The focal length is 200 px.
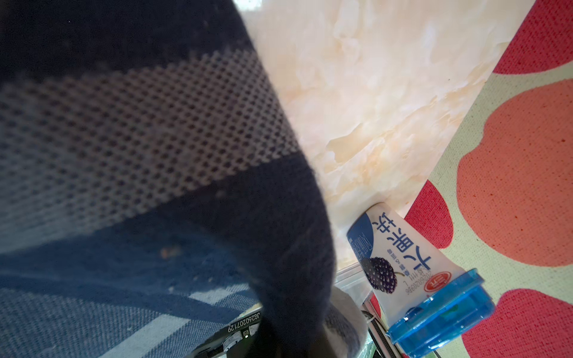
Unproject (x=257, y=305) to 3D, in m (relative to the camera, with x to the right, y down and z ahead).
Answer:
(-0.042, 0.174, 0.286)

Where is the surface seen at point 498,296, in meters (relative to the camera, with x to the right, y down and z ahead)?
(0.273, 0.148, 0.259)

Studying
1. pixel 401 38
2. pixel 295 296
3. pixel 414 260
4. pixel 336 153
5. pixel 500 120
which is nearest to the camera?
pixel 295 296

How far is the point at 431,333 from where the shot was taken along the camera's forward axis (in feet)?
0.538

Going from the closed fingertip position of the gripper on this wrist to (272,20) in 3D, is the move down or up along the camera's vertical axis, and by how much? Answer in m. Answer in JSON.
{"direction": "up", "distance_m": 0.114}

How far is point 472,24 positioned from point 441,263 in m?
0.176

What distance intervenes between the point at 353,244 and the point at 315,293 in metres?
0.180

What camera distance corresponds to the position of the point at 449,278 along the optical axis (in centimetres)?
16.9

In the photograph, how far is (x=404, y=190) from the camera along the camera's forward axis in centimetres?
24.1

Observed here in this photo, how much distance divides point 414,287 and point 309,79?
0.620 feet

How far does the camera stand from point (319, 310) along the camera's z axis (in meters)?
0.077

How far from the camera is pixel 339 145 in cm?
15.1

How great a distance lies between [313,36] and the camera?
100 millimetres

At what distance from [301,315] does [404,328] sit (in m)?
0.157

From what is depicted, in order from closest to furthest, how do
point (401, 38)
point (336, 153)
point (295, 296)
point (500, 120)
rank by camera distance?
point (295, 296), point (401, 38), point (336, 153), point (500, 120)

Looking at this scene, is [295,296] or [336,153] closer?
[295,296]

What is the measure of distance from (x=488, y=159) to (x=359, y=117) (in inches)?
8.60

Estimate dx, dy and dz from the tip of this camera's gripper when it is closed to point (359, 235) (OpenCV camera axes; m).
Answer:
(0.085, 0.017, 0.141)

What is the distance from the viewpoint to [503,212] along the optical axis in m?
0.238

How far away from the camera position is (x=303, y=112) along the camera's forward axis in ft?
0.401

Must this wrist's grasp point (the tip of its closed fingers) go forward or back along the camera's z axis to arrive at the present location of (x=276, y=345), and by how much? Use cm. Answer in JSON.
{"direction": "back", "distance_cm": 3.3}

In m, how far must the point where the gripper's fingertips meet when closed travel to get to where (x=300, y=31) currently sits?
0.115

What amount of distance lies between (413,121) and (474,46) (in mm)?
60

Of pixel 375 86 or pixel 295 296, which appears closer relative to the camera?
pixel 295 296

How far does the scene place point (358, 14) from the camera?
0.335 feet

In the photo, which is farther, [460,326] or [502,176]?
[502,176]

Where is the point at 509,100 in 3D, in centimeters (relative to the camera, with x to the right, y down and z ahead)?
(24.1, -7.5, 21.6)
